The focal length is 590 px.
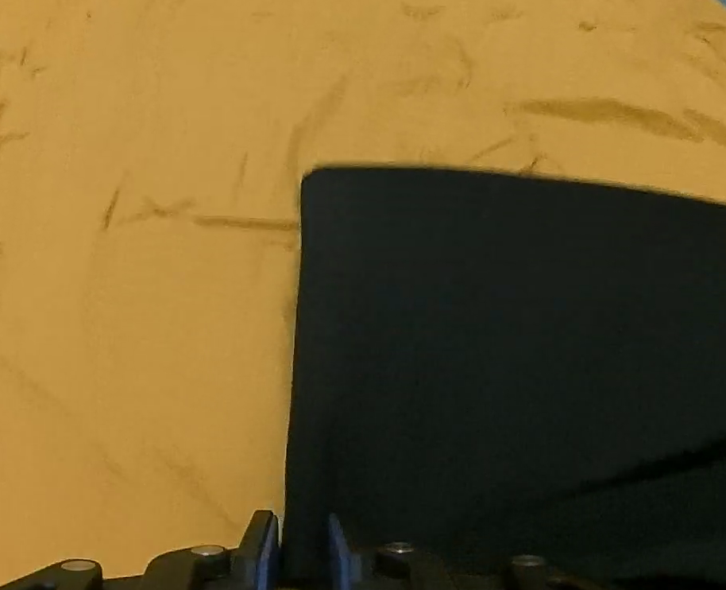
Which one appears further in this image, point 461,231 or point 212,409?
point 461,231

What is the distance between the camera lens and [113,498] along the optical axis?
14.7cm

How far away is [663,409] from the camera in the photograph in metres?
0.175

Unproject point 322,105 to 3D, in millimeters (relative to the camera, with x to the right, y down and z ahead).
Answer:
(-24, -120, 359)

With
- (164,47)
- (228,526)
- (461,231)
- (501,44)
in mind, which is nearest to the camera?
(228,526)

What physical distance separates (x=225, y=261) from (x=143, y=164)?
0.101 m

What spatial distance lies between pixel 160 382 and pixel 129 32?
0.386 metres

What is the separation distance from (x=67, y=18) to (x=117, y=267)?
0.398 meters

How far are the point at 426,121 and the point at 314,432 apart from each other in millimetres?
246

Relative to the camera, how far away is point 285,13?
0.483m

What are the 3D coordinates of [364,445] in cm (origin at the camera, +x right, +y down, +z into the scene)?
(0.1, 4.4, 17.0)

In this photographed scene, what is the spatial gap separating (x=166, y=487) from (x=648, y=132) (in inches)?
15.97

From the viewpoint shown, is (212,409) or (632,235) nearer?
(212,409)

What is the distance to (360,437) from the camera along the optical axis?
17.2 centimetres

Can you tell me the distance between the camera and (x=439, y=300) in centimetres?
21.9

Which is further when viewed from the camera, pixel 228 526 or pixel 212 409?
pixel 212 409

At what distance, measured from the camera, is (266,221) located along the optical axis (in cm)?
26.7

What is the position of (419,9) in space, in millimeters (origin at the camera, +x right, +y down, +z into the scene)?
(60, -278, 526)

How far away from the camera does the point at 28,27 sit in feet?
1.518

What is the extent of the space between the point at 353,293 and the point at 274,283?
0.109ft

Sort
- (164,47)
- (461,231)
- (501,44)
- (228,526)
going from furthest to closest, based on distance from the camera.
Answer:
(501,44) → (164,47) → (461,231) → (228,526)

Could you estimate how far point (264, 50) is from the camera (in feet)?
1.365

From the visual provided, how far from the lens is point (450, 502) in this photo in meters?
0.154
